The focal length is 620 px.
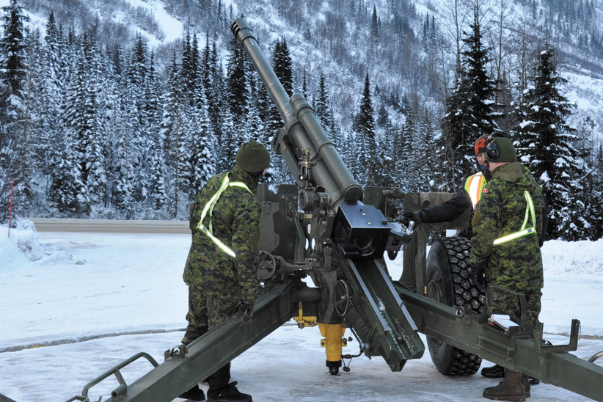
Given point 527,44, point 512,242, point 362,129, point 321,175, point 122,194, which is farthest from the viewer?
point 362,129

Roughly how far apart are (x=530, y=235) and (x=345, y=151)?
196 feet

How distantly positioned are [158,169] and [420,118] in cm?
2331

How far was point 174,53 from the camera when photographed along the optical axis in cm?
6302

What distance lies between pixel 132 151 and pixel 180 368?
4851cm

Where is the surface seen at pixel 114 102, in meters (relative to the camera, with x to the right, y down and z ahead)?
(-15.25, -8.06, 50.61)

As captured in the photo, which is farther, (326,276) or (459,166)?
(459,166)

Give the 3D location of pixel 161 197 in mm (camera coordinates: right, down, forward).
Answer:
(-10893, -257, 48254)

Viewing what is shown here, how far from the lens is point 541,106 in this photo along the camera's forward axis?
80.0 ft

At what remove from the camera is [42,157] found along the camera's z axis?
47157 mm

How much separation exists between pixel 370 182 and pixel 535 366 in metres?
37.7

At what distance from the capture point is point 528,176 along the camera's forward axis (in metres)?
4.53

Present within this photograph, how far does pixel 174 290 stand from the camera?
10.8 m

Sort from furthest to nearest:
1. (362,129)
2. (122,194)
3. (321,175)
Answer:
(362,129) > (122,194) > (321,175)

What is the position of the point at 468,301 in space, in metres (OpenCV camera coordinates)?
(1.35, 0.81, 5.00)

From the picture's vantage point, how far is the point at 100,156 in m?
46.2

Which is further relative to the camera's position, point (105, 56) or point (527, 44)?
point (105, 56)

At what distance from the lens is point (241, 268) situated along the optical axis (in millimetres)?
4267

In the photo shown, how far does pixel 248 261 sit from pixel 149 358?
978mm

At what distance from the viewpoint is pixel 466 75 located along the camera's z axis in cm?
2594

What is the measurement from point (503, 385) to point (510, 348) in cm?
81

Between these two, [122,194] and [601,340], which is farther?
[122,194]

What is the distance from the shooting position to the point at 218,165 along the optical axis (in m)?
50.9
